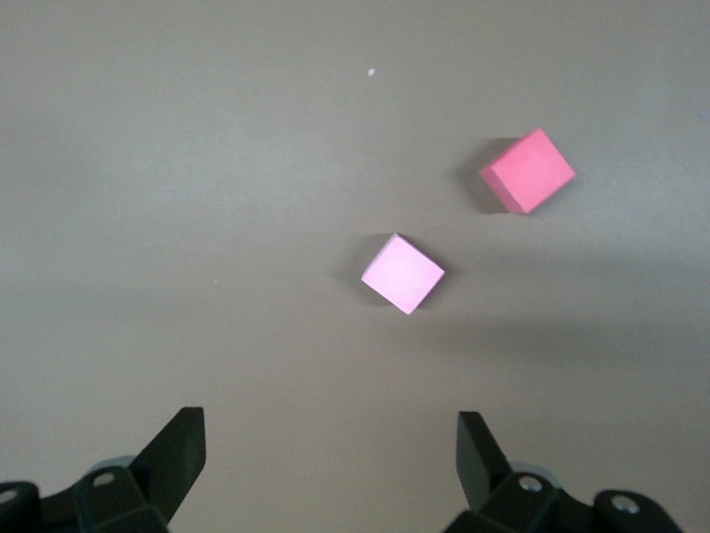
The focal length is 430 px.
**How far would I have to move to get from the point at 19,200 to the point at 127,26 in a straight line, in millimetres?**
About 255 mm

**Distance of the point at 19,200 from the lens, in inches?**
About 21.2 in

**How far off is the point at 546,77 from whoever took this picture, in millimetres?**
About 470 mm

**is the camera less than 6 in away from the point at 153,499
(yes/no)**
Yes

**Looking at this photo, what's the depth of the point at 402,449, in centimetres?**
About 54.1 cm

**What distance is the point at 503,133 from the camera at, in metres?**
About 0.481 m

